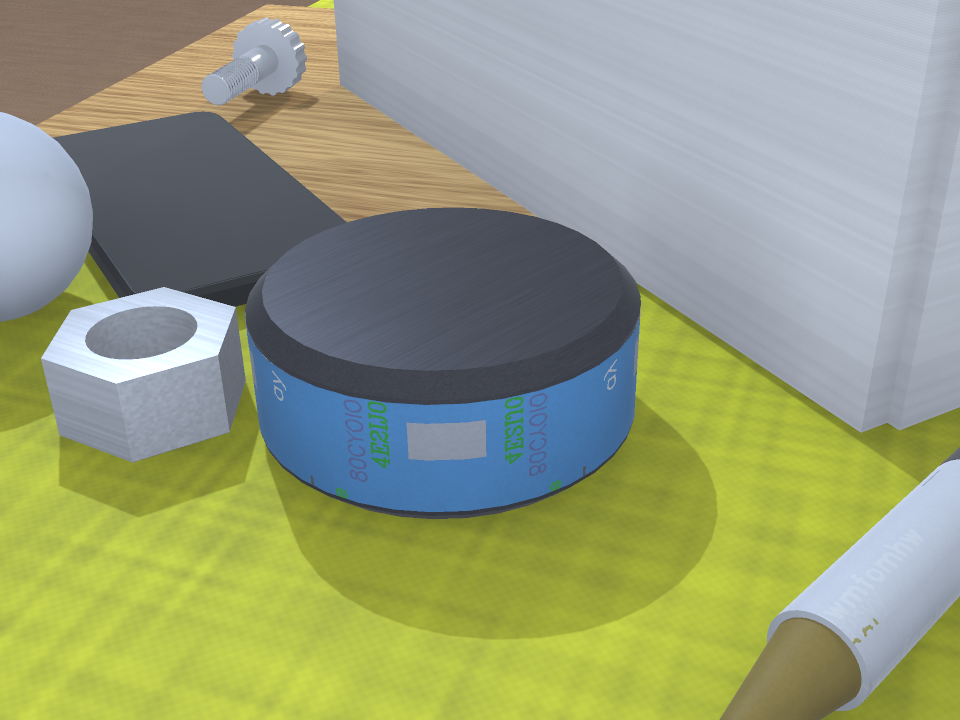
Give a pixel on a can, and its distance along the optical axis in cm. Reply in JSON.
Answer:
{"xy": [444, 360], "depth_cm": 22.1}

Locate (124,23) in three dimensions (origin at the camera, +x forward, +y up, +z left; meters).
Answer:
(3.073, 0.885, 0.935)

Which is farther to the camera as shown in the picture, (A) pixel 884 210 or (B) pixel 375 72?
(B) pixel 375 72

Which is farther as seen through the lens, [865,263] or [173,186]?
[173,186]

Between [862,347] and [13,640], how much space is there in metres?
0.177

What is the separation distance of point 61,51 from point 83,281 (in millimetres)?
2778

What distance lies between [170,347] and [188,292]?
0.028m

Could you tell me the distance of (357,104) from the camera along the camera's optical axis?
0.456 m

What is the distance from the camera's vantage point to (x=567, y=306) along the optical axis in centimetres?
23.9

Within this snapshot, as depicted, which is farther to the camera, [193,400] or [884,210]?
[193,400]

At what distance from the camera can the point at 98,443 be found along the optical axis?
257mm

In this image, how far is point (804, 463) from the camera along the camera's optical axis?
0.821 ft

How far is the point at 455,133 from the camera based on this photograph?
0.395 meters

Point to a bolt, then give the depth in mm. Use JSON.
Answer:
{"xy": [258, 62], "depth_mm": 446}

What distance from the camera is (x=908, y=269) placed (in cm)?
23.8

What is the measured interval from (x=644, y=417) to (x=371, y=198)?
14.5cm

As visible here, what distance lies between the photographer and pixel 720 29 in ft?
0.861

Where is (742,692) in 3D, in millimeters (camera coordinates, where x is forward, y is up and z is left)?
(178, -51, -40)

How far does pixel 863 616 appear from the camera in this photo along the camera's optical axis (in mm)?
185
